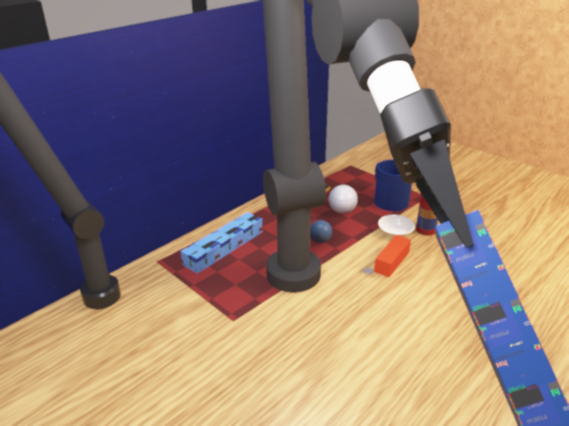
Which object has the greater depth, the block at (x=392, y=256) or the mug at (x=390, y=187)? The mug.
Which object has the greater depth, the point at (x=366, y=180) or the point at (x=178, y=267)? The point at (x=366, y=180).
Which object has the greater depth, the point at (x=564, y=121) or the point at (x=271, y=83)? The point at (x=564, y=121).
